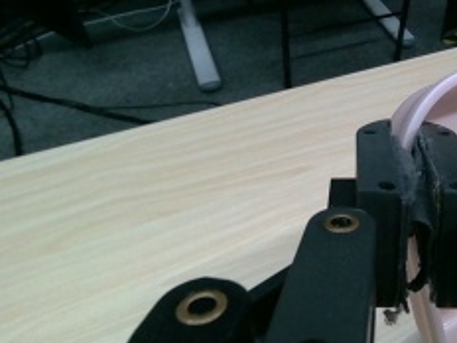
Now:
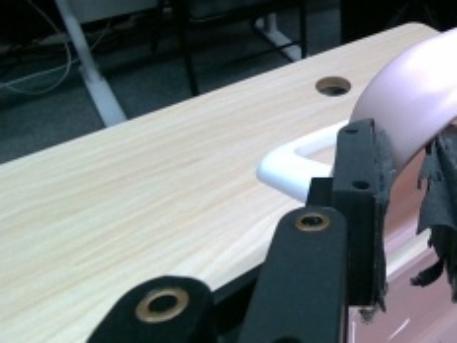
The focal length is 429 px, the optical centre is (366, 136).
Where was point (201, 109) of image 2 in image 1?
[310, 102]
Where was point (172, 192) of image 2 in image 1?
[272, 208]
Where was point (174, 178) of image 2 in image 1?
[276, 189]
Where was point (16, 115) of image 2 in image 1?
[117, 49]
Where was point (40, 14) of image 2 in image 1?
out of view
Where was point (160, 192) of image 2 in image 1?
[259, 205]
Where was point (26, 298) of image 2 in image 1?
[104, 320]
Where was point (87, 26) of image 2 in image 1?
out of view
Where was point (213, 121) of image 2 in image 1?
[324, 120]
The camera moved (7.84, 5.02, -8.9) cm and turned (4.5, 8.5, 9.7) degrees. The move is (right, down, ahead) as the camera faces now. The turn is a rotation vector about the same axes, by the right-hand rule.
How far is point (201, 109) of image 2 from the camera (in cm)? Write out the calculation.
Same point in image 1: (310, 102)
Lens distortion: small
Corrected for the turn = (310, 102) rotated by (-4.5, -8.5, -9.7) degrees = (242, 151)
Shift in y = 151 - 109 = 42 px
Pixels from centre = 151 - 136 = 15 px
Depth = (focal length * move down - pixels from centre * move ahead) / shift = (429 * 5.02 - 15 * (-8.9)) / 42 = (2153.58 - (-133.5)) / 42 = 2287.08 / 42 = 54.5 cm
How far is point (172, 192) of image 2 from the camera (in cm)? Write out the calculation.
Same point in image 1: (272, 208)
Lens distortion: small
Corrected for the turn = (272, 208) rotated by (-4.5, -8.5, -9.7) degrees = (218, 268)
Shift in y = 268 - 192 = 76 px
Pixels from centre = 268 - 136 = 132 px
Depth = (focal length * move down - pixels from centre * move ahead) / shift = (429 * 5.02 - 132 * (-8.9)) / 76 = (2153.58 - (-1174.8)) / 76 = 3328.38 / 76 = 43.8 cm
